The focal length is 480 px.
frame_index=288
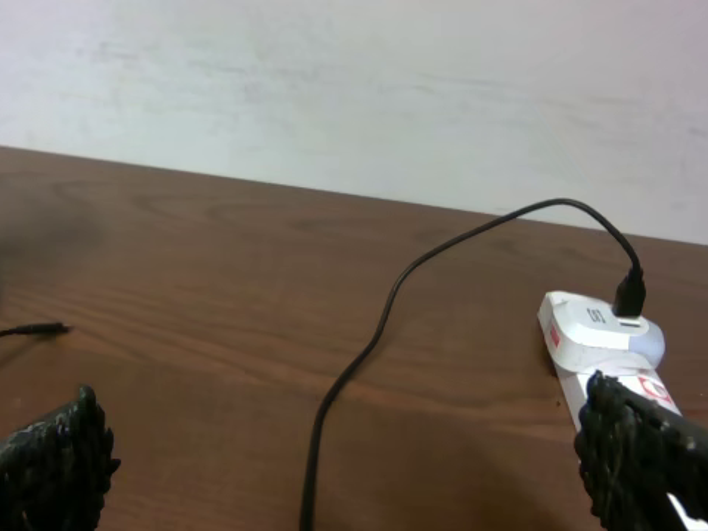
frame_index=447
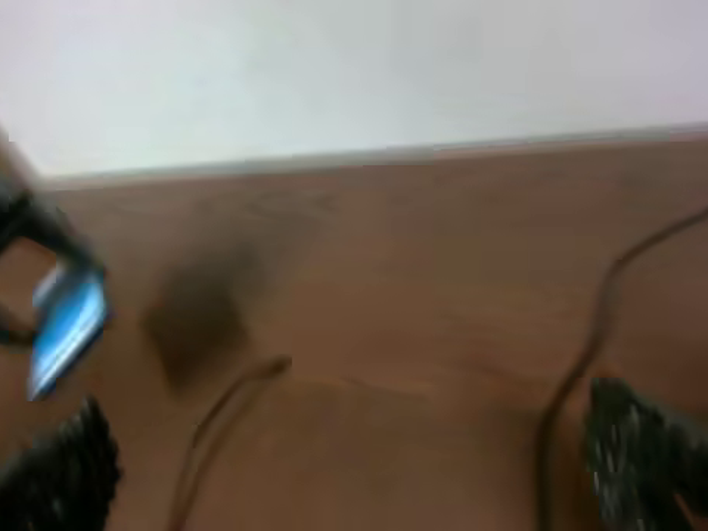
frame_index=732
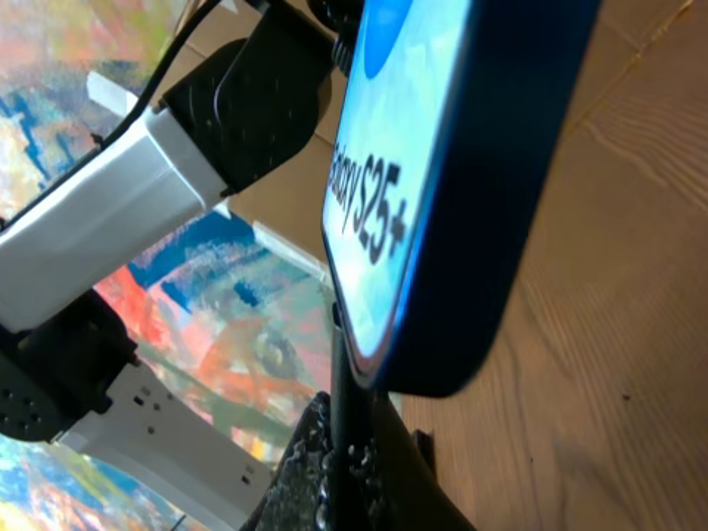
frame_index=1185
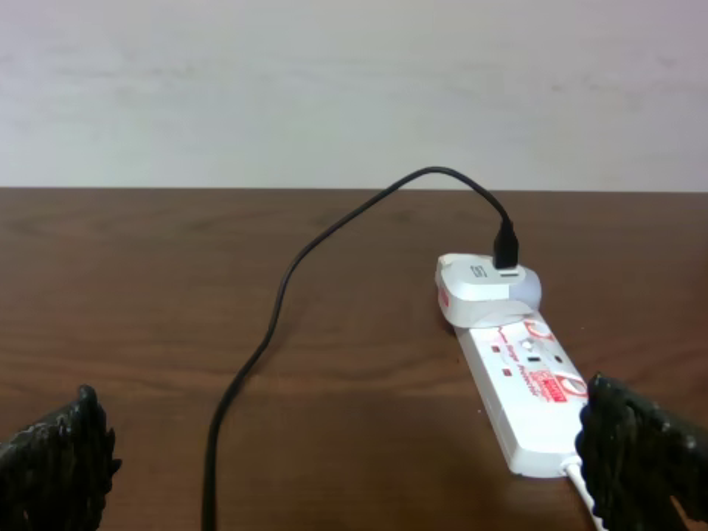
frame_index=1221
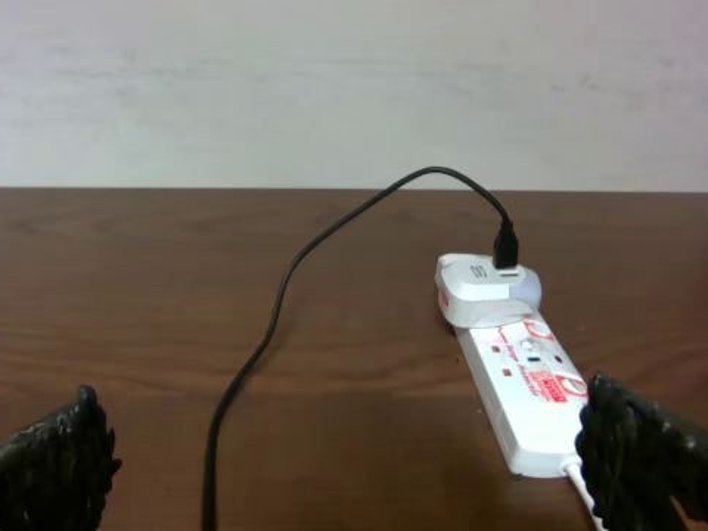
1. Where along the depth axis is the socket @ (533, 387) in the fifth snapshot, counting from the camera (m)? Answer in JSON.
{"result_m": 0.298}
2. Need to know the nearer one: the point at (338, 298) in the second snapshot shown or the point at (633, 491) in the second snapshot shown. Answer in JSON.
{"result": "point at (633, 491) in the second snapshot shown"}
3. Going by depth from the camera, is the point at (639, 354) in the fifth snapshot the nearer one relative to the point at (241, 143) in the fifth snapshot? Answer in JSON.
{"result": true}
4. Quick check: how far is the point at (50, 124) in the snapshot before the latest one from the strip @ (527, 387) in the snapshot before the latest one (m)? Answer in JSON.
{"result_m": 0.586}
